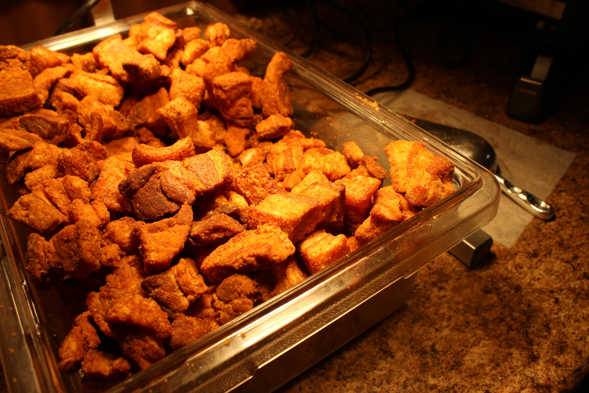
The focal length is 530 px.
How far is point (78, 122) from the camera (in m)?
0.55
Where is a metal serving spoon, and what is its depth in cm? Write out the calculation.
Location: (487, 161)
Opposite edges: (407, 116), (551, 217)
Span in pixels = √((551 − 407)² + (217 − 116)²) = 176 px
Physical span ≈ 20.7 cm
Depth = focal length × physical span ÷ span in pixels = 530 × 20.7 ÷ 176 = 62.3 cm
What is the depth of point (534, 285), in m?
0.54
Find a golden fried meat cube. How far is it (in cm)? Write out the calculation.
Location: (247, 253)
Opposite edges: (200, 270), (287, 238)
Span in pixels = √((287 − 200)² + (270 − 238)²) = 93 px
Physical span ≈ 7.1 cm
Depth = focal length × physical span ÷ span in pixels = 530 × 7.1 ÷ 93 = 40.5 cm
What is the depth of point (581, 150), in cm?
67.8
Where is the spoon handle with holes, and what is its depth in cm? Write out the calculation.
Location: (526, 200)
Opposite edges: (493, 174), (551, 216)
Span in pixels = √((551 − 493)² + (216 − 174)²) = 72 px
Physical span ≈ 8.2 cm
Depth = focal length × physical span ÷ span in pixels = 530 × 8.2 ÷ 72 = 60.4 cm
